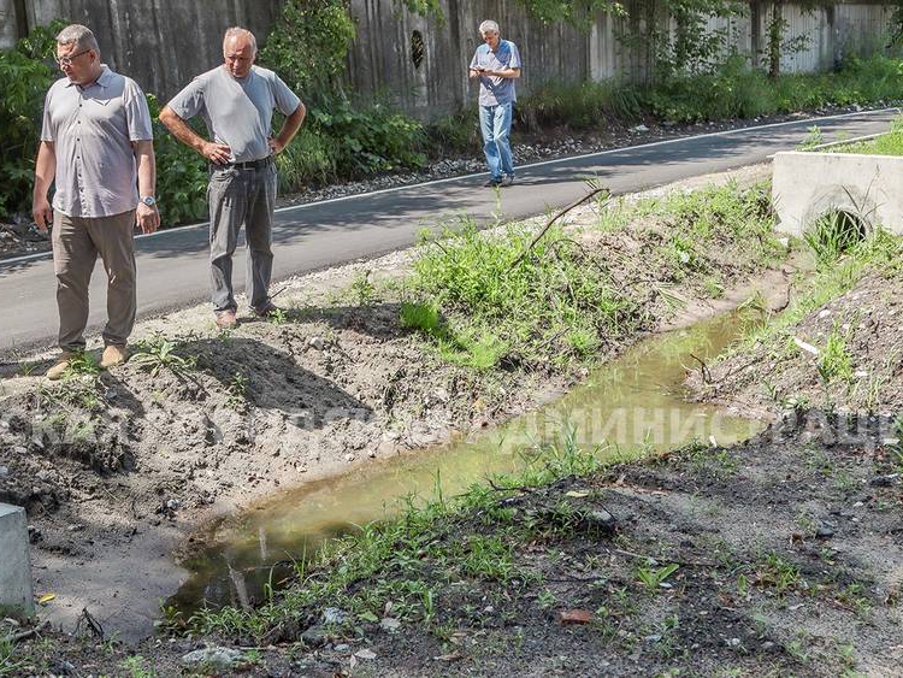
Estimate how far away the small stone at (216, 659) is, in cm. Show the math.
Opposite edges: (183, 655), (242, 659)
Actual span ~ 20.5 cm
Span in pixels = sqrt((242 - 183)**2 + (659 - 655)**2) = 59 px
Focal length ~ 1130 px
Depth = focal length * actual span / span in pixels = 1130 * 20.5 / 59 = 392.6 cm
